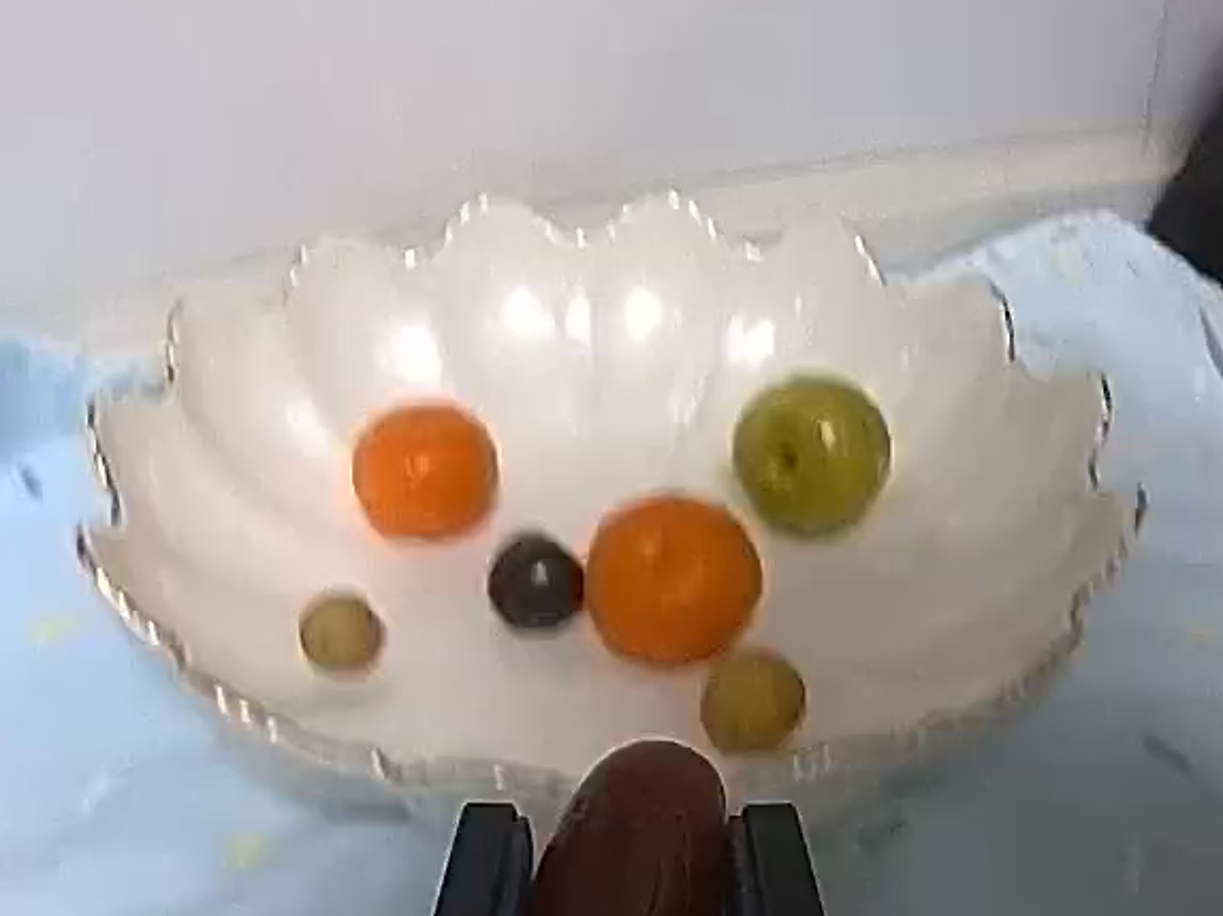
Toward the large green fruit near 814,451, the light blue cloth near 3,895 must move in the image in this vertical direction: up.
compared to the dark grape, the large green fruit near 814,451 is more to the right in this shot.
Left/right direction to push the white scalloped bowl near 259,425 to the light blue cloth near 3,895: left.
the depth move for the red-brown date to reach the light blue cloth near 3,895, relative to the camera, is farther
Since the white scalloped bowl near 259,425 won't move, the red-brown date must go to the left in the image to meet it.
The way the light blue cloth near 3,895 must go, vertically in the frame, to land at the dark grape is up.
